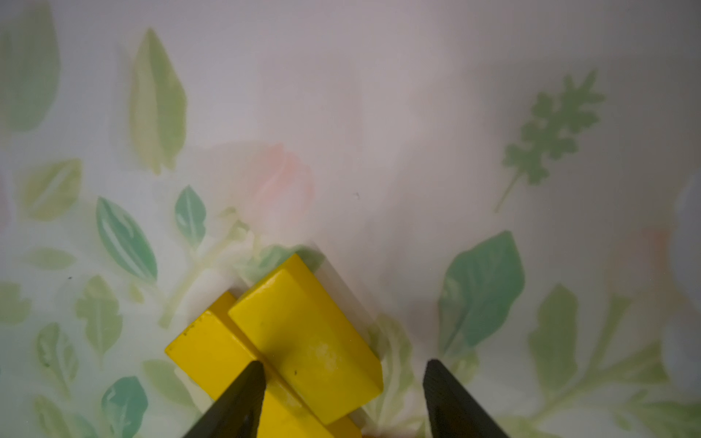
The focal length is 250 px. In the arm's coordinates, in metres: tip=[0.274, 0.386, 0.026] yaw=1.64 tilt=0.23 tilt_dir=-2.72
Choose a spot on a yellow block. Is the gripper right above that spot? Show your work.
Yellow block: pixel (288, 317)
Spot straight below the gripper: (346, 364)
Error right in the image ≈ -0.022 m
Error up in the image ≈ 0.020 m
Image right, in the arm's axes = (cos(yaw), sin(yaw)) = (cos(1.64), sin(1.64)) = (-0.069, 0.998)
Image up, in the arm's axes = (-sin(yaw), cos(yaw)) = (-0.998, -0.069)
Move = error right · image right + error up · image up = -0.022 · (-0.069, 0.998) + 0.020 · (-0.998, -0.069) = (-0.018, -0.023) m
New position = tip + move = (0.274, 0.386) + (-0.018, -0.023) = (0.256, 0.363) m
Distance to move = √((-0.018)² + (-0.023)²) = 0.029 m
Lined up (within 0.02 m)? 0.029 ≥ 0.02, so no
